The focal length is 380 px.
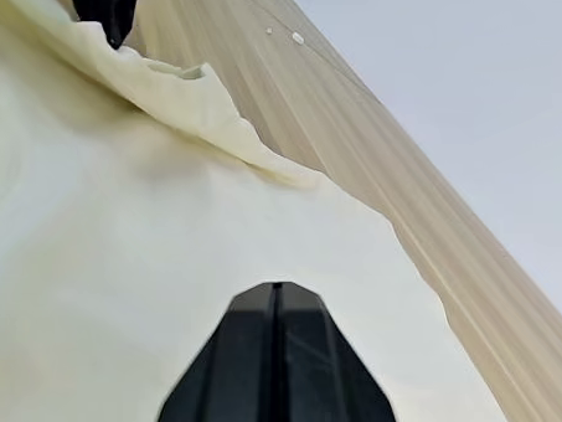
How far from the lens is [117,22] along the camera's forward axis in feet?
0.781

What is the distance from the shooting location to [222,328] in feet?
0.223

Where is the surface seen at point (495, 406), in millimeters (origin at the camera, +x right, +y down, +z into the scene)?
(174, 159, 305)

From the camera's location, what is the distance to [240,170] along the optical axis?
29.7cm

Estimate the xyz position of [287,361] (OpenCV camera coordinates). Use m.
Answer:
(0.001, 0.026, 0.062)

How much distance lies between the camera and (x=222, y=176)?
0.908 ft

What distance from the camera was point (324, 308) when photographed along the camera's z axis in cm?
7.5

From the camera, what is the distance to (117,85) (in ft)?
0.775

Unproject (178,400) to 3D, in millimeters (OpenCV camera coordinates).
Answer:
(-17, 31, 57)

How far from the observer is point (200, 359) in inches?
2.45

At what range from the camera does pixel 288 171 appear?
0.330m

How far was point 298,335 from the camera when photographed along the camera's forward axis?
2.60 inches
